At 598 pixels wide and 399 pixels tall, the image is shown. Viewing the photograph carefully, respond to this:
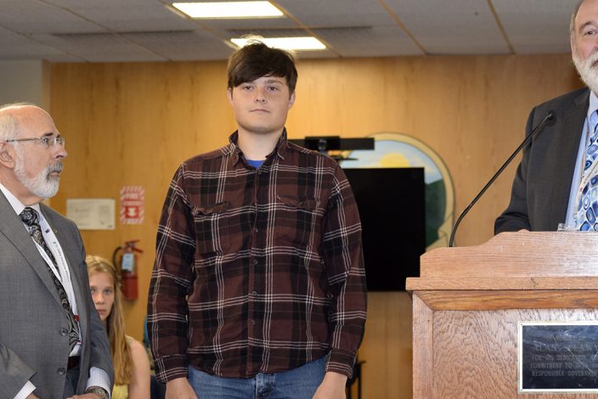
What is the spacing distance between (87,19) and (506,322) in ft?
18.8

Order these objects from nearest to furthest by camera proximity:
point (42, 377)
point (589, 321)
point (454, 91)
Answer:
point (589, 321) < point (42, 377) < point (454, 91)

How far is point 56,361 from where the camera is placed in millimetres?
2756

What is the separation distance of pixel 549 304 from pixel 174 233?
3.68 ft

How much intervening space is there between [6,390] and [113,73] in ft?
21.0

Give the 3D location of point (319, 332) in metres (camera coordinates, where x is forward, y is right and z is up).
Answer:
(2.53, 0.05, -0.32)

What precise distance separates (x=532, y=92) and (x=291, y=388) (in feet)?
20.2

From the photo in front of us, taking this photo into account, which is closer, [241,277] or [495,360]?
[495,360]

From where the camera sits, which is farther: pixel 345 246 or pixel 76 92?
pixel 76 92

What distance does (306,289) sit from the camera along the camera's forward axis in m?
2.53

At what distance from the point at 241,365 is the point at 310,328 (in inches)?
7.4

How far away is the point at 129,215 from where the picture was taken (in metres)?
8.66

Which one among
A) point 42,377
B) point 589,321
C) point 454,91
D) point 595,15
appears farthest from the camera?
point 454,91

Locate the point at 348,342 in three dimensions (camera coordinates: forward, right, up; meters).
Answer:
(2.52, 0.12, -0.34)

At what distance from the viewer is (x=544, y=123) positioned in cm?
219

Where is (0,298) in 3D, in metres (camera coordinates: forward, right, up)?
(2.71, -0.76, -0.25)

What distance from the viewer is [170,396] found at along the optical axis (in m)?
2.48

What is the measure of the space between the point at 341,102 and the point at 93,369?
5668 mm

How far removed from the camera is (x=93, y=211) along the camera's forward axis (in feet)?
28.6

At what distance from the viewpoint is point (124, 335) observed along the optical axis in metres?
4.18

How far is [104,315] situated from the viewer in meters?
4.15

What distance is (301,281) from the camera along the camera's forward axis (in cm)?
253

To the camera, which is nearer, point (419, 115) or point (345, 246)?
point (345, 246)
